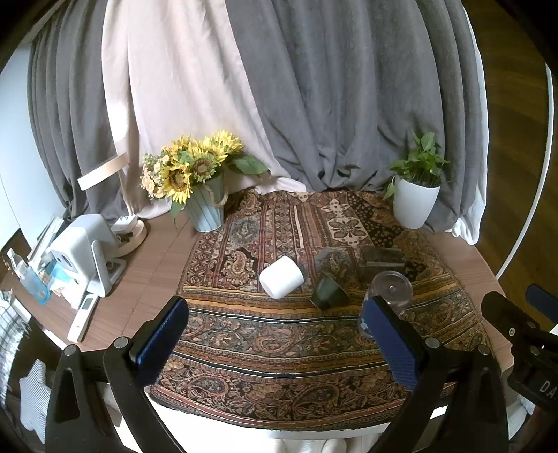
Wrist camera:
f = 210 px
The real-world width of the white cup is close to 0.074 meters.
The camera is separated from the white cup by 0.383 meters.
The camera is separated from the white plant pot at 413,202 by 0.487 meters.
From the lens, the patterned cloth at 256,360 is about 0.307 meters away.
